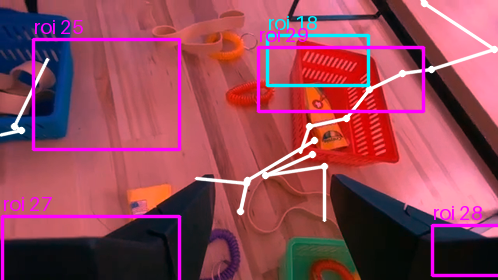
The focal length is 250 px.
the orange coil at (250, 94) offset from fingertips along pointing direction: 0.23 m
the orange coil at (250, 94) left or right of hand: left
